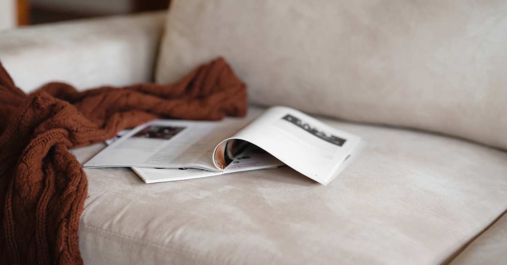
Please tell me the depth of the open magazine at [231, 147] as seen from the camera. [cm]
It's 101.0 cm away.
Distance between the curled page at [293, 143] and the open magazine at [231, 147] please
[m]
About 0.083 m apart.
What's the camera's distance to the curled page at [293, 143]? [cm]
Close to 100.4 cm.
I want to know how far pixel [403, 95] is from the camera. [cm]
Its depth is about 111.9 cm.
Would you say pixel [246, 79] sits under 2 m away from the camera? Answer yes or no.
Yes
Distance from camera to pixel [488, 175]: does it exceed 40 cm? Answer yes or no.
Yes
